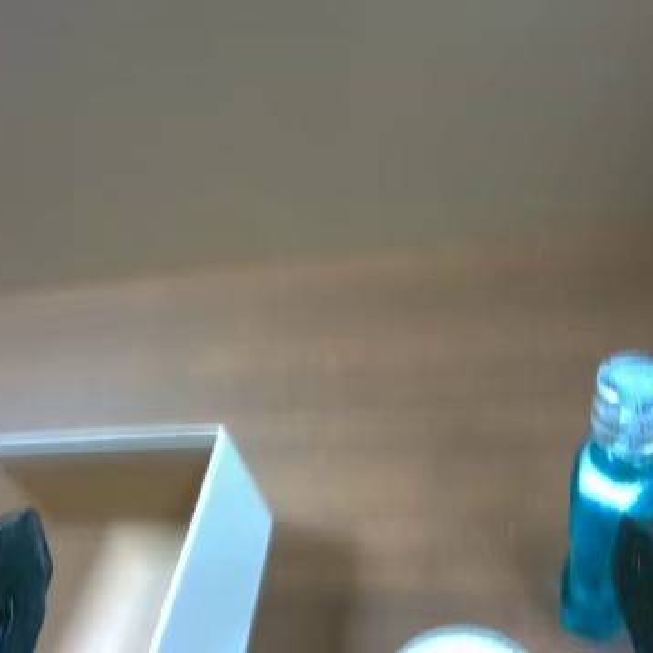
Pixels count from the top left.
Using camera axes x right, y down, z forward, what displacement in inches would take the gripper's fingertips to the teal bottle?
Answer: [4.6, 0.7, 5.6]
